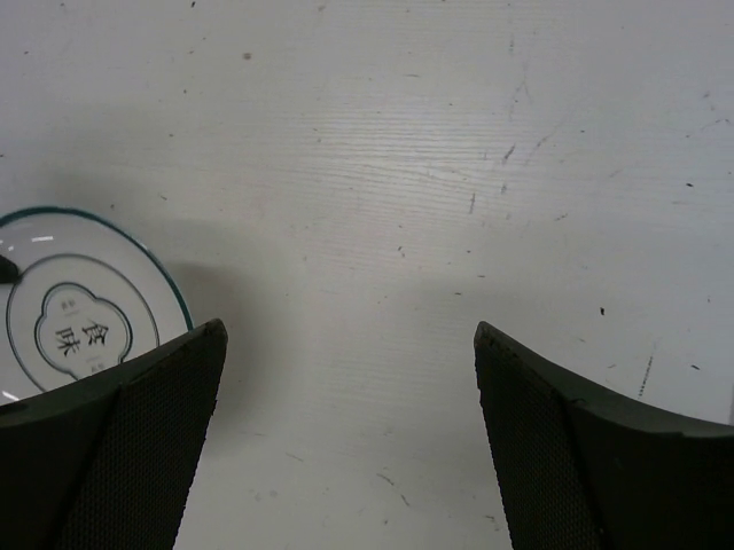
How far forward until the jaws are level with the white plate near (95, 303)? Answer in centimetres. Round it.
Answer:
10
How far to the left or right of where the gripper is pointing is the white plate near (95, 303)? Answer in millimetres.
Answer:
left 183
